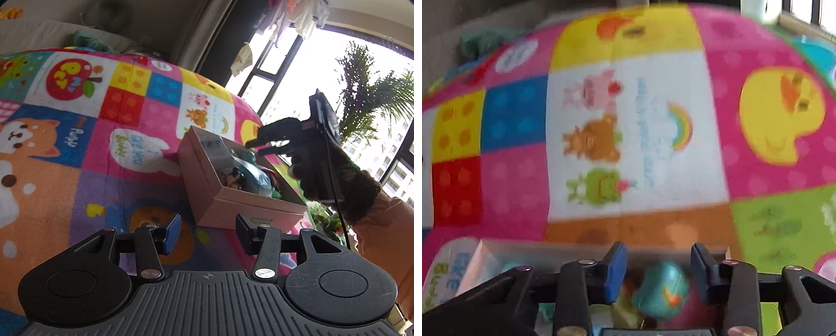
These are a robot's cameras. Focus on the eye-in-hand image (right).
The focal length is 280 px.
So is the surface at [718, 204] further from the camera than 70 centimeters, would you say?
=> no
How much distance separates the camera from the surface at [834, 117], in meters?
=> 0.289 meters
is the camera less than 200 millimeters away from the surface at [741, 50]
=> no
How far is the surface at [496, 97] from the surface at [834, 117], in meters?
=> 0.440 meters
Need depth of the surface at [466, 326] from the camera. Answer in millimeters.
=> 53 millimeters
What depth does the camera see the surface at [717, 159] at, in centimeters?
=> 30.6 centimeters
